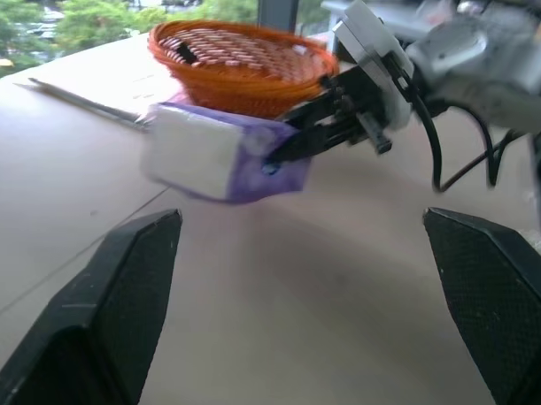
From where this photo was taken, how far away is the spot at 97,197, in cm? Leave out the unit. 35.3
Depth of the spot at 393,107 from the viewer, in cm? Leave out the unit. 26.0
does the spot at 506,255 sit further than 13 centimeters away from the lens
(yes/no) no
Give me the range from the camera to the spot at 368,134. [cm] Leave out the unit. 27.2
